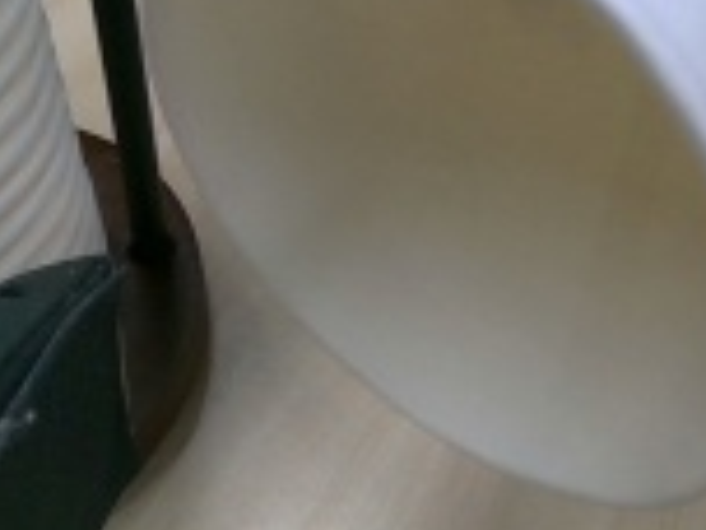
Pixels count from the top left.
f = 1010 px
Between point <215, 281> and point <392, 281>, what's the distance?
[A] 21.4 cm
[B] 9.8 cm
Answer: [B]
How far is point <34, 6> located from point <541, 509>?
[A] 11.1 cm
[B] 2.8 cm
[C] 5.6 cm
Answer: [A]
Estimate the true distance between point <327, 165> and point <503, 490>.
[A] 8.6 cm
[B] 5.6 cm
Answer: [A]
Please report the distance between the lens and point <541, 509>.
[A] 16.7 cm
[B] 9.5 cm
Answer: [A]
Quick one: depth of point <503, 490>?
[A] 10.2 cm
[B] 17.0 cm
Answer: [B]
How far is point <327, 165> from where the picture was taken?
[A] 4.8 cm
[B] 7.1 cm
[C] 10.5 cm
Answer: [C]
